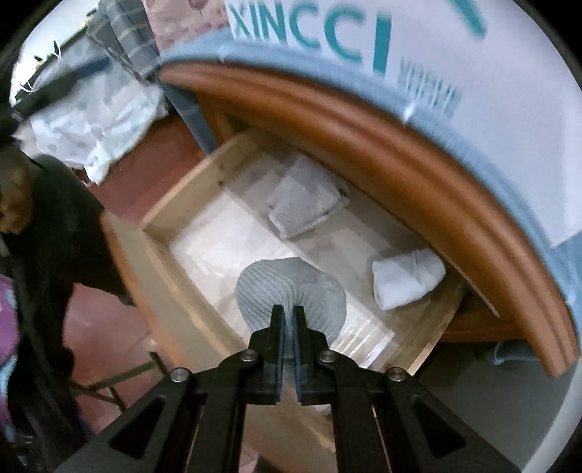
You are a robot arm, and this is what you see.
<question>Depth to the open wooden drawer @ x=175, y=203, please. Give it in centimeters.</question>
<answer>27.4</answer>
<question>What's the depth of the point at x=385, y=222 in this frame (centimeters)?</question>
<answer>28.1</answer>
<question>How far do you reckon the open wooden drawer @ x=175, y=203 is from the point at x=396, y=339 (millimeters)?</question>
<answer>336</answer>
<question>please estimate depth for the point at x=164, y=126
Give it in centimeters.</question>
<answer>81.0</answer>
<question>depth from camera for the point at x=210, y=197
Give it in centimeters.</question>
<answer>32.1</answer>
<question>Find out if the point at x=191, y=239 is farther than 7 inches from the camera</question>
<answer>yes</answer>
